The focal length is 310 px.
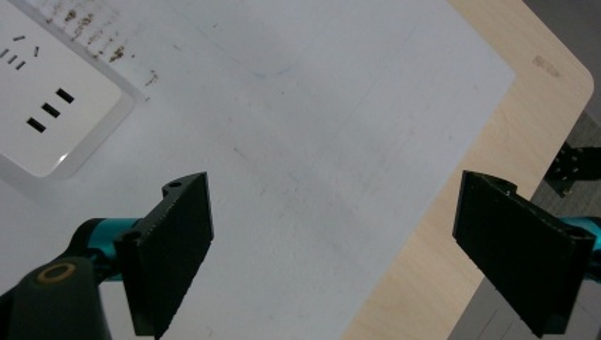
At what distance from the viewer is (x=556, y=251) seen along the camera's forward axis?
0.066m

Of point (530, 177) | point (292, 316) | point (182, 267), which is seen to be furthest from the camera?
point (530, 177)

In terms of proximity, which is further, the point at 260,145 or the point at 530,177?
the point at 530,177

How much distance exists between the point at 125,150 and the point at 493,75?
0.377 meters

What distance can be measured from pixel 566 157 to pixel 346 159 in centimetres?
112.7

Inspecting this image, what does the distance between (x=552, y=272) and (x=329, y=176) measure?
225mm

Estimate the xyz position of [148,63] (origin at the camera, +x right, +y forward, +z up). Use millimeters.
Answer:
(-128, 259, 91)

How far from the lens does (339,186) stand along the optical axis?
29.1 centimetres

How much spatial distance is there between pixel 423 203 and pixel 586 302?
1337 mm

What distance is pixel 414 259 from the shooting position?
31.5cm

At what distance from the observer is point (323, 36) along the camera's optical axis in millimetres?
295

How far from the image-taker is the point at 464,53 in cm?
32.8

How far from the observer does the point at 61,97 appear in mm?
218

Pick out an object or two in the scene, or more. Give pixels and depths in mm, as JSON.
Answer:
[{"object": "power strip", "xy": [50, 106], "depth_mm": 217}]

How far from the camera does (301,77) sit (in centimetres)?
28.8

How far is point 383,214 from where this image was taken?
29.9cm

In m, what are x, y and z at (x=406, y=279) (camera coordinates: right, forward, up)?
(0.109, 0.312, -0.111)
